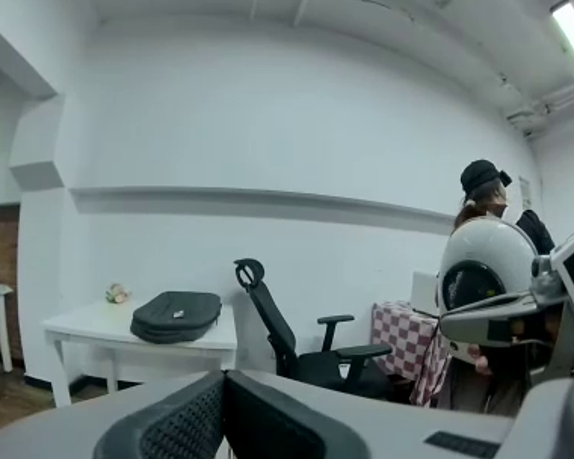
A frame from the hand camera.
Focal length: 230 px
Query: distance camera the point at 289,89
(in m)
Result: 1.625 m
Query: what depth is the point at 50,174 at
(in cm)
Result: 93.5 cm
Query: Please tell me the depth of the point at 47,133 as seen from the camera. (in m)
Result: 0.893 m
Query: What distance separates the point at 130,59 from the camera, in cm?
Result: 128.3 cm
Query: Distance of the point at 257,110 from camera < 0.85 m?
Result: nope
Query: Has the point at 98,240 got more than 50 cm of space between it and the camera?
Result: yep
